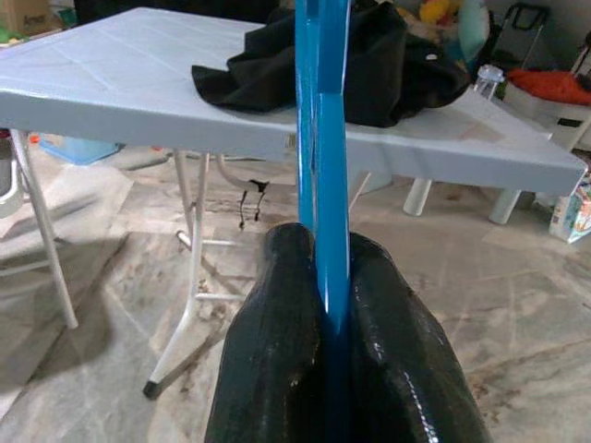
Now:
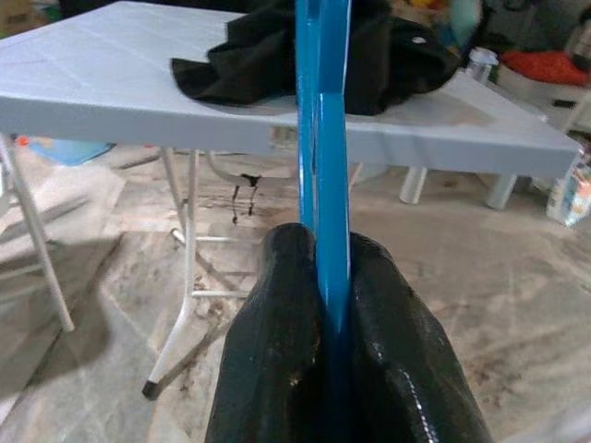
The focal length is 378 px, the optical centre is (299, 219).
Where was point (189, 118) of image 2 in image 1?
[208, 123]
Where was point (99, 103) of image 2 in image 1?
[123, 106]
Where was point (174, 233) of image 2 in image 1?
[180, 235]
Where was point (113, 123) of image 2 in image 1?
[135, 125]
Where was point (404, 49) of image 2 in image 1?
[418, 65]
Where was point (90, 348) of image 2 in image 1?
[93, 346]
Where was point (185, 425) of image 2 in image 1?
[184, 426]
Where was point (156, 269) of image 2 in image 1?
[160, 271]
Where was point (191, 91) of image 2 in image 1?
[210, 98]
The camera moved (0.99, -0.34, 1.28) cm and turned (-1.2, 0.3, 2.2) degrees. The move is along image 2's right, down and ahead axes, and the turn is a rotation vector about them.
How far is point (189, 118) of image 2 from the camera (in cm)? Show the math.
Same point in image 1: (208, 123)
Lens distortion: small
Corrected for the turn = (208, 123) rotated by (1.2, -0.3, -2.2) degrees = (202, 118)
Shift in x = 202 - 189 = 13 px
Pixels from centre = 202 - 299 = -97 px
Depth = (focal length · move right - pixels from centre · move ahead) / shift = (378 · 0.99 - (-97) · 1.28) / 13 = (374.22 - (-124.16)) / 13 = 498.38 / 13 = 38.3 cm
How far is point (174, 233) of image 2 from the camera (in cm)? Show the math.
Same point in image 1: (180, 235)
Lens distortion: small
Corrected for the turn = (180, 235) rotated by (1.2, -0.3, -2.2) degrees = (178, 232)
Shift in x = 178 - 174 = 4 px, too small to triangulate
Depth by eye ≈ 128.6 cm
